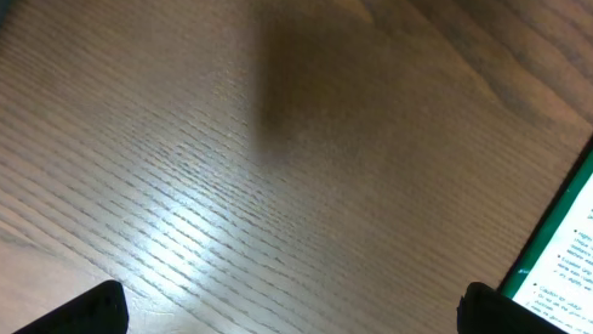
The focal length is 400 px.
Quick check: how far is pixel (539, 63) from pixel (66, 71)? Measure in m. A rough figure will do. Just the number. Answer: 0.23
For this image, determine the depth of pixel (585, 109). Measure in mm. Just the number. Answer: 202
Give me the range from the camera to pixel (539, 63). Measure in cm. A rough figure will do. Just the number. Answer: 20
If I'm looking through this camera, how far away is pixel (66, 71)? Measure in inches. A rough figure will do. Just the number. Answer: 7
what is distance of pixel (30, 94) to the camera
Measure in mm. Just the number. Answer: 190
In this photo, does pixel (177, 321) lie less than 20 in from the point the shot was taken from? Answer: yes
